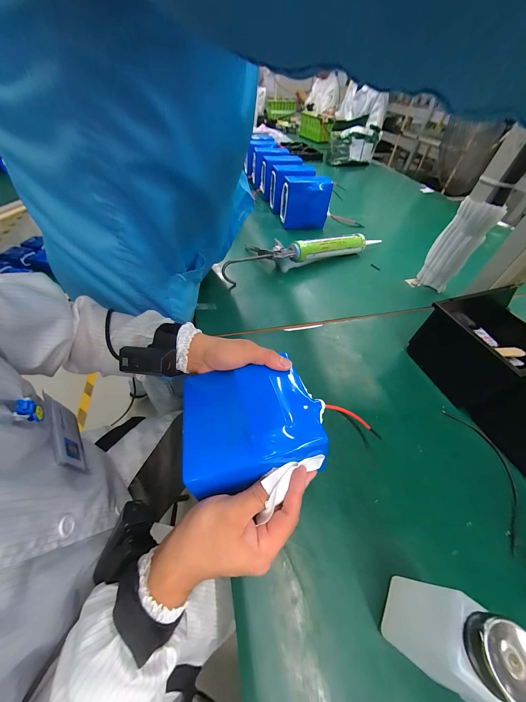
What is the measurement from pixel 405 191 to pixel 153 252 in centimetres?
132.1

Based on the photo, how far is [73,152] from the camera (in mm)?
225

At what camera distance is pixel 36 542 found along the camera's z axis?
8.11 inches

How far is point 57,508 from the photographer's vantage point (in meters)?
0.238

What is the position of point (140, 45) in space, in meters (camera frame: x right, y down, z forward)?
(-0.079, -0.197, 0.155)

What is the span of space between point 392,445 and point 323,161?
164.7cm

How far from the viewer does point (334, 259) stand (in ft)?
2.293

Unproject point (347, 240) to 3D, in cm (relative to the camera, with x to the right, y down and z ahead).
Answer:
(23.6, -31.0, 67.2)

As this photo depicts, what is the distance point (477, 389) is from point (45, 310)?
0.616 metres

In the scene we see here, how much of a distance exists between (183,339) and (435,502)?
39.6cm

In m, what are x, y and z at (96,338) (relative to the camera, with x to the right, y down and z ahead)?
(-0.219, -0.017, 0.316)

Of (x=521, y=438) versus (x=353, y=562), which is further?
(x=521, y=438)

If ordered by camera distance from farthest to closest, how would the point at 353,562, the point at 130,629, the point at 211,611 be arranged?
the point at 211,611
the point at 353,562
the point at 130,629

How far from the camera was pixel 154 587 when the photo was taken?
0.197 meters

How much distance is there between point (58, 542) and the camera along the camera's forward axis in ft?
0.747

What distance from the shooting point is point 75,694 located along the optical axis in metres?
0.175

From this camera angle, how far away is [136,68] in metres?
0.175

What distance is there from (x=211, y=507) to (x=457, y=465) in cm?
35.2

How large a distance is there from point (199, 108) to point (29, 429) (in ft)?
1.121

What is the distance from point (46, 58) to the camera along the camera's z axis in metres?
0.173

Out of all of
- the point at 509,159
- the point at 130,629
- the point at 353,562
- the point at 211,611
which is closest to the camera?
the point at 130,629

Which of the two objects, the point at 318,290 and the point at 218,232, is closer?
the point at 218,232
